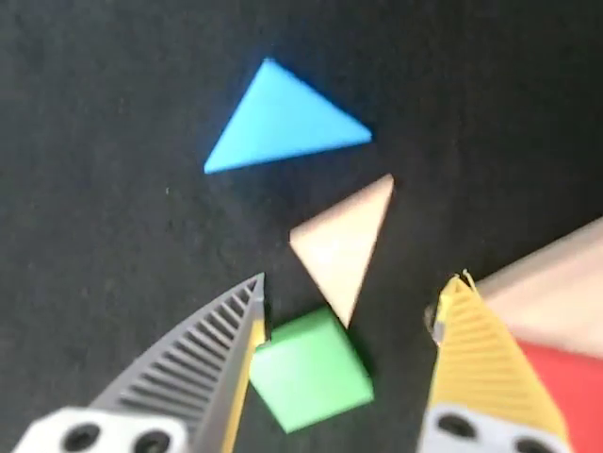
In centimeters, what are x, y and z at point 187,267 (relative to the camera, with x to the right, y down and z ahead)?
(-3.1, 1.4, 13.0)

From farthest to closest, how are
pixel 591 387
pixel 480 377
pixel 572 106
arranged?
pixel 591 387
pixel 572 106
pixel 480 377

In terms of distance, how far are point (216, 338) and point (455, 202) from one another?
73mm

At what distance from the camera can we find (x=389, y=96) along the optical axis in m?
0.109

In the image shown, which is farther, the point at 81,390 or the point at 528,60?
the point at 81,390

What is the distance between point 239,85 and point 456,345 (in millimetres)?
82

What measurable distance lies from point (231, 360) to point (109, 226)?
0.193 feet

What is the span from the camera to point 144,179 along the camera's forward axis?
0.392 ft

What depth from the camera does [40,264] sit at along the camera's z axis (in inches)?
5.17

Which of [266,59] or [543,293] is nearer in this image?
[266,59]

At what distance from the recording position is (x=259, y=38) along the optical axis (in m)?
0.105

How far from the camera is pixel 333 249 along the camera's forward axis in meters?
0.126

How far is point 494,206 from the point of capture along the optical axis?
11.9 cm

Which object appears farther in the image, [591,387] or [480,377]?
[591,387]

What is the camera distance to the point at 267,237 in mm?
125

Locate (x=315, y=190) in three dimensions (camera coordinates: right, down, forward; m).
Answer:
(0.007, -0.009, 0.119)

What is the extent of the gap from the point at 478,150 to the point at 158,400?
0.316 feet

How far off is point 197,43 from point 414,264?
0.085m

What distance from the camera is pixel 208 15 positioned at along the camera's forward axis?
10.3 cm

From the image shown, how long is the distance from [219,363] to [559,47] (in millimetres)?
108

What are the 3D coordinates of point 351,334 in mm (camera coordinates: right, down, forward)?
(19, 36, 138)

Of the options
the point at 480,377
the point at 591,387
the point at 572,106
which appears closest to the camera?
the point at 480,377

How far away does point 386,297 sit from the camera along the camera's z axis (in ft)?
0.433
